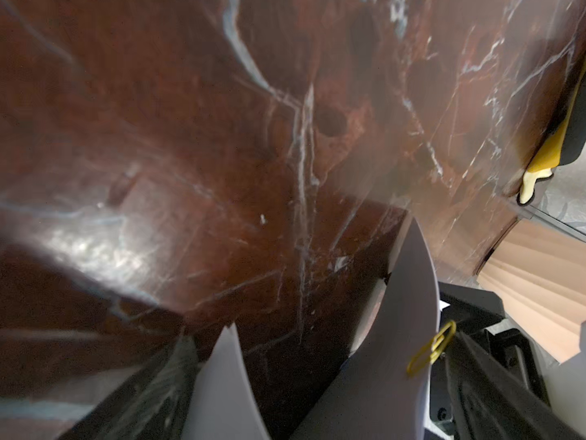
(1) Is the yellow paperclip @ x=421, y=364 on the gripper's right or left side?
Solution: Right
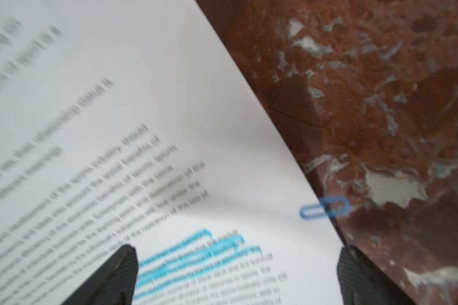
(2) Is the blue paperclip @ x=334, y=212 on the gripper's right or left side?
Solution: Right
